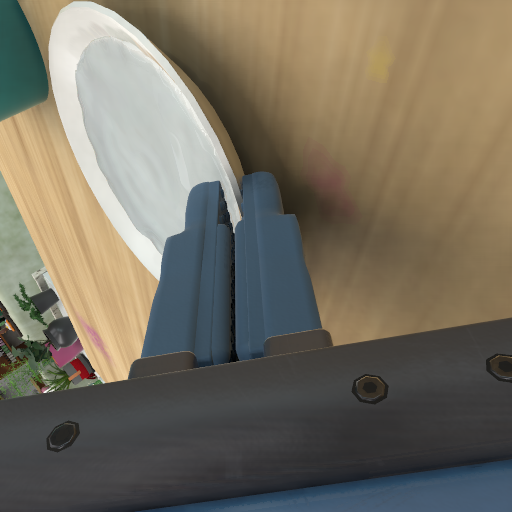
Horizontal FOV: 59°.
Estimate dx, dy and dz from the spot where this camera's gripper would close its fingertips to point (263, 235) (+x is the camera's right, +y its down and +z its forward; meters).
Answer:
(0.007, 0.009, -0.041)

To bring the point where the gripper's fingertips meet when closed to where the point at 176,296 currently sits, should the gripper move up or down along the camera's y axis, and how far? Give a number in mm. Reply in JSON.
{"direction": "down", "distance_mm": 23}

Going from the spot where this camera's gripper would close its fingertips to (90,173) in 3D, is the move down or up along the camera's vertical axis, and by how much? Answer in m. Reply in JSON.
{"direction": "up", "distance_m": 0.028}

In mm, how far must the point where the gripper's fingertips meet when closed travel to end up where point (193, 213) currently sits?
27

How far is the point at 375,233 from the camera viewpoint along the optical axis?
0.434ft

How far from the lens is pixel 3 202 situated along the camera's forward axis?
1959 mm

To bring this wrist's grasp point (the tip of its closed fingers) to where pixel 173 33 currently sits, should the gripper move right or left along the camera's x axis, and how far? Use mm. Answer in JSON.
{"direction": "left", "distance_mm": 22}

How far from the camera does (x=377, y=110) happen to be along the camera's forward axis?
0.11 meters

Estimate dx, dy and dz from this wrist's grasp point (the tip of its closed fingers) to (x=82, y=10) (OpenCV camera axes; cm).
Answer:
(-5.2, -6.7, -0.4)

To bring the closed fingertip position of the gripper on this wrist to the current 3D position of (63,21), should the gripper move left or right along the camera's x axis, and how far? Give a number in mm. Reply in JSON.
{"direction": "left", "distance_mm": 64}

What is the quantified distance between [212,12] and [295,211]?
0.07 metres

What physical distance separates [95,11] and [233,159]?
6.4 cm

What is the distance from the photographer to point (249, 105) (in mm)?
142

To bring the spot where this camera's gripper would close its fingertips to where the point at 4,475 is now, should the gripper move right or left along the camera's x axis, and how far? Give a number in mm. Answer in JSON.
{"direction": "left", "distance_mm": 28}

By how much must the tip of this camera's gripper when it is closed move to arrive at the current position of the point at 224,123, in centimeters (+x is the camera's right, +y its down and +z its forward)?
(-0.5, -3.2, 0.4)

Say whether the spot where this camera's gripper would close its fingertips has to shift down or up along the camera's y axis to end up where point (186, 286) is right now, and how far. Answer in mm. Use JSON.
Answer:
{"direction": "down", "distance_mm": 21}

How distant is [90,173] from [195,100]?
0.407 ft

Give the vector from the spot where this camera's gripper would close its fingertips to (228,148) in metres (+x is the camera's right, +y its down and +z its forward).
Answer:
(-0.003, -0.019, -0.011)

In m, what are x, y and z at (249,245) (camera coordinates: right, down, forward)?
(-0.002, -0.003, 0.111)

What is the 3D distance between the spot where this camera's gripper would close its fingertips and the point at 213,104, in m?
0.04
